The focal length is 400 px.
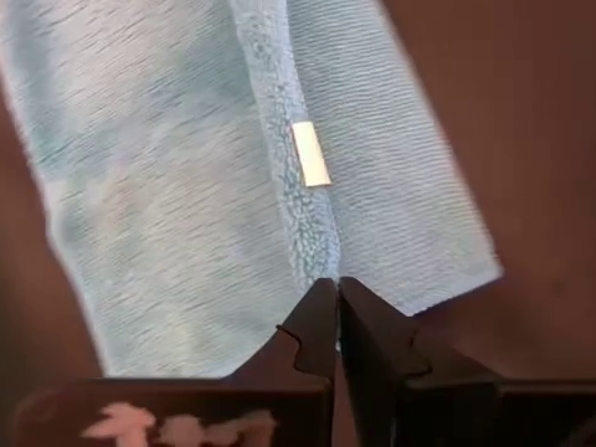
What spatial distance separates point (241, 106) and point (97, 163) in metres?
0.080

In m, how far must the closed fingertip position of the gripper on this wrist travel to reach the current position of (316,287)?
0.014

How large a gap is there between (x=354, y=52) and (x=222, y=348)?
14.7 cm

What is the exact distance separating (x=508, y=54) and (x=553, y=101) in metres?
0.027

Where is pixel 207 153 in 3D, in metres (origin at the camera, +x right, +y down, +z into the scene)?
(-0.043, -0.033, 0.191)

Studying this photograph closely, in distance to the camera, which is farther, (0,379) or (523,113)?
(0,379)

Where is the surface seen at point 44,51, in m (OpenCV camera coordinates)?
(-0.134, -0.090, 0.209)

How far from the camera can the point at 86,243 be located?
20.4 centimetres

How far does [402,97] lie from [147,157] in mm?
124

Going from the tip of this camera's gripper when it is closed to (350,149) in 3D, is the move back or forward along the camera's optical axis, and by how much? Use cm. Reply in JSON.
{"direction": "forward", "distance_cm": 6.7}

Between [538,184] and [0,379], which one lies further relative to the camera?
[0,379]

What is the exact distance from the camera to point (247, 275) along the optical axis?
18.4 centimetres

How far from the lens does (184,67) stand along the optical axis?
194mm

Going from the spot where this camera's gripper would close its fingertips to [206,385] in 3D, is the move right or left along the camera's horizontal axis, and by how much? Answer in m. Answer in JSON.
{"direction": "left", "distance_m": 0.018}

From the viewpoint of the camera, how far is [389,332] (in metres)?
0.072

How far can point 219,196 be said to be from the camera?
189 mm

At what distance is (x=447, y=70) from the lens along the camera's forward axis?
17.6cm

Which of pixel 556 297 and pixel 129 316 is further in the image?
pixel 129 316

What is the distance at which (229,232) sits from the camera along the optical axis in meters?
0.188

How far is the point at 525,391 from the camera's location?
0.113ft

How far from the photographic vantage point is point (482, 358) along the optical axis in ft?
0.540

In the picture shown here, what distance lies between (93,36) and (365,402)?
216 millimetres

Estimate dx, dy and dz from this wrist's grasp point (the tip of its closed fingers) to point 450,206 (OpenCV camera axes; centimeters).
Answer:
(5.4, -2.6, 6.1)

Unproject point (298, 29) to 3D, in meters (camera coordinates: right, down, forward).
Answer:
(0.000, -0.088, 0.182)

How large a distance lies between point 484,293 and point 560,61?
0.101m
